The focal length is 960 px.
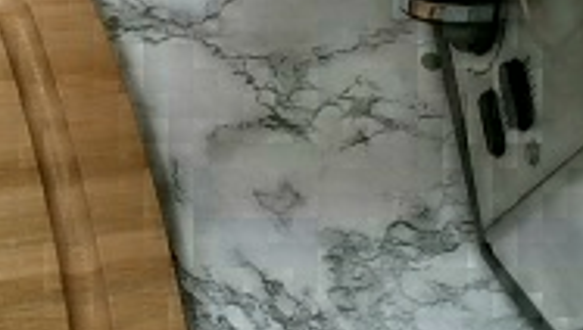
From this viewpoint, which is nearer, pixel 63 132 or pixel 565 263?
pixel 565 263

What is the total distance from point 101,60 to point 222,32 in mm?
42

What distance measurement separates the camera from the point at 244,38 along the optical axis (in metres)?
0.277

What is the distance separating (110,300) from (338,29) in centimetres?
10.6

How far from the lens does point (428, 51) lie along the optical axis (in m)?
0.285

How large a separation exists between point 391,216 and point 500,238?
4.1 centimetres

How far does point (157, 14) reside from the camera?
276mm

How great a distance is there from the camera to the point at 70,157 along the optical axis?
24.0cm

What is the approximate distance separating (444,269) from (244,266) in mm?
54

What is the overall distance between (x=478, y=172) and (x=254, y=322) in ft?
0.224

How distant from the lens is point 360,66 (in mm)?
280

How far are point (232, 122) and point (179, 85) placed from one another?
19 mm

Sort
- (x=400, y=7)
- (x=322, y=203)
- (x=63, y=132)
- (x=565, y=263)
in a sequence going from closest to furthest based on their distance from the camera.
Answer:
1. (x=565, y=263)
2. (x=63, y=132)
3. (x=322, y=203)
4. (x=400, y=7)

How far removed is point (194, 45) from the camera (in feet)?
0.900

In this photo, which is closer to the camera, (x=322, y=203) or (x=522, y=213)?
(x=522, y=213)

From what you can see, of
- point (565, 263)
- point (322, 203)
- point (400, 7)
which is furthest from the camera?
point (400, 7)

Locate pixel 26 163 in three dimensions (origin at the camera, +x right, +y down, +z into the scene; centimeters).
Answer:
(-6.5, 0.0, 23.7)

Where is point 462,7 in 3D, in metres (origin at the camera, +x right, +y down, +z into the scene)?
(0.039, -0.036, 0.217)

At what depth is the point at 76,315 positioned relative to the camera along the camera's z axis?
227 mm

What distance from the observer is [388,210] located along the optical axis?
0.265 meters

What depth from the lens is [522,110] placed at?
0.209m

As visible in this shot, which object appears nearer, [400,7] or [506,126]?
[506,126]

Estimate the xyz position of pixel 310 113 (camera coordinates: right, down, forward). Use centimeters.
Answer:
(0.5, -1.5, 27.2)
